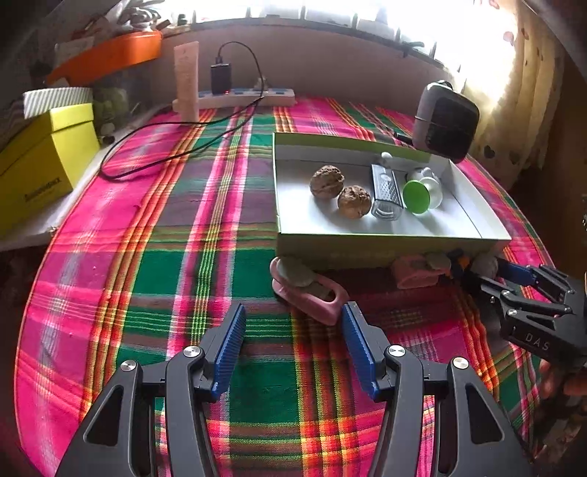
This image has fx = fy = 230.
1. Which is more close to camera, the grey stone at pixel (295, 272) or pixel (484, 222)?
grey stone at pixel (295, 272)
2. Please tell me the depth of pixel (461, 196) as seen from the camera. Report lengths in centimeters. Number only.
22.7
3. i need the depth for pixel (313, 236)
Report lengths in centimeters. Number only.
12.4
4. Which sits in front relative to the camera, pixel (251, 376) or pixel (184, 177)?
pixel (251, 376)
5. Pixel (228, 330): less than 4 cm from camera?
no
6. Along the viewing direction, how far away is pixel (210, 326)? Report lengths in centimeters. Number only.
12.3
